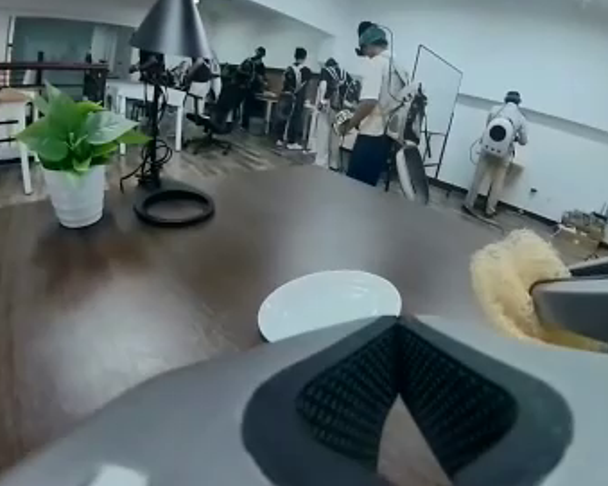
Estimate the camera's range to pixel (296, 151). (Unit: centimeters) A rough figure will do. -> 398 centimeters
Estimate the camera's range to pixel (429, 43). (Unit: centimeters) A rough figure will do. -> 277 centimeters
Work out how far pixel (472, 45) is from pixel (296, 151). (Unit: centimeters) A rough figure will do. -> 294 centimeters
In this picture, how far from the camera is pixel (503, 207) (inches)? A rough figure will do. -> 113 inches
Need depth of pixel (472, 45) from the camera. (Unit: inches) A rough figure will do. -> 94 inches
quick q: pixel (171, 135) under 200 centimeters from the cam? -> no
